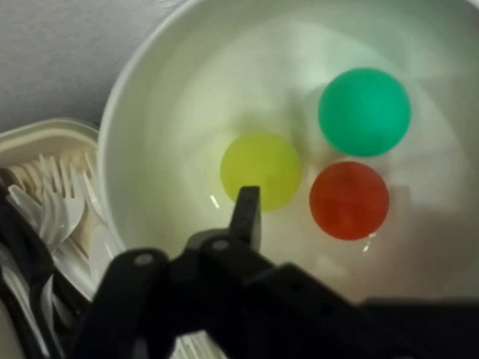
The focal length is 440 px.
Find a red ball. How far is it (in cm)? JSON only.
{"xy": [348, 201], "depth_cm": 20.5}
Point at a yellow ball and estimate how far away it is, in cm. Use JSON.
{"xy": [261, 164], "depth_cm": 20.4}
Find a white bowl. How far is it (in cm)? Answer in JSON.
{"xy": [195, 47], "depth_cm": 17.7}
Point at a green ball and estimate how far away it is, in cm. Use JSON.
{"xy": [365, 112], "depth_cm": 19.3}
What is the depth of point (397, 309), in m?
0.094
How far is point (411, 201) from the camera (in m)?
0.232
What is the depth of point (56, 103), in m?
0.237
